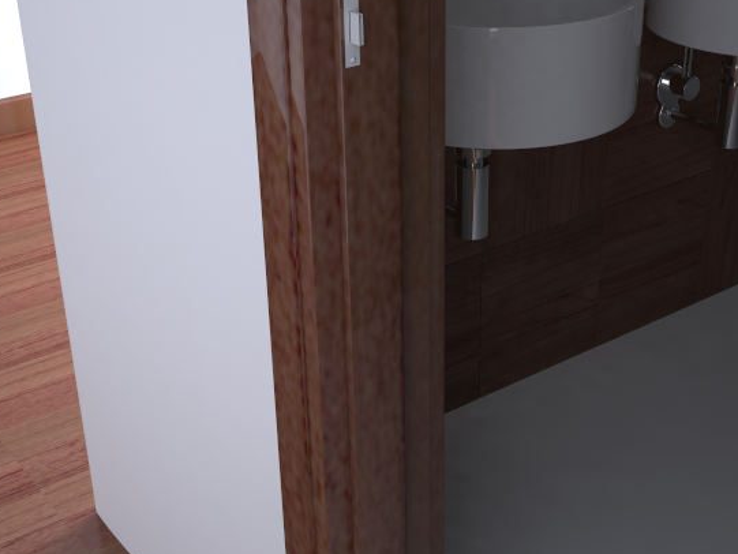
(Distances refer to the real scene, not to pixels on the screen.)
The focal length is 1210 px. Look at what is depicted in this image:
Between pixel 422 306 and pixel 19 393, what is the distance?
4.69 ft

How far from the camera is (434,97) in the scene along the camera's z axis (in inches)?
44.4

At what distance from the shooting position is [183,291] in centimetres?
147

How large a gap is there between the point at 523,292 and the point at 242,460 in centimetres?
98

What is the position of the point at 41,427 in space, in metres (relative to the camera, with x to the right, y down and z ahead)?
(-0.62, 0.29, 2.30)

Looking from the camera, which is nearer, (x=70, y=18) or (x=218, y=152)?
(x=218, y=152)

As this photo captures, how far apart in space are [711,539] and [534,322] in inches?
22.6

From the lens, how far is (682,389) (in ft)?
7.79

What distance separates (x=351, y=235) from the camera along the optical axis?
3.56 ft

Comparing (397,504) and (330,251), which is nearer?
(330,251)

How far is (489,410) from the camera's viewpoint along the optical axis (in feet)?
7.63

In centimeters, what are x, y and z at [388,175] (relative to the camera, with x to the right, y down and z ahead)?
(2, -9, 109)

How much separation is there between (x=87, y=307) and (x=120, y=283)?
0.55 feet

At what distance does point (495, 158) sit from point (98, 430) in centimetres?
83

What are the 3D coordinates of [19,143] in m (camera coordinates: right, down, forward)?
(-1.06, -0.40, 3.68)

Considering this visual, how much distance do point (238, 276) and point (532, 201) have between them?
103 cm

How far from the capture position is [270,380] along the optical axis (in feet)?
4.41

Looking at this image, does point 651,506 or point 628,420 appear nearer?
point 651,506

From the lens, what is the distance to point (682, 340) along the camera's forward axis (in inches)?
100

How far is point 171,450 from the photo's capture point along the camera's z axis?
1.67 m

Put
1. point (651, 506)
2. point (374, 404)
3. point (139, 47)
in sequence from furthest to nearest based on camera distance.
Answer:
point (651, 506)
point (139, 47)
point (374, 404)

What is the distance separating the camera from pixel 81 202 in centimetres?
168

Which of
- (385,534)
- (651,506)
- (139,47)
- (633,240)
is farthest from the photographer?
(633,240)
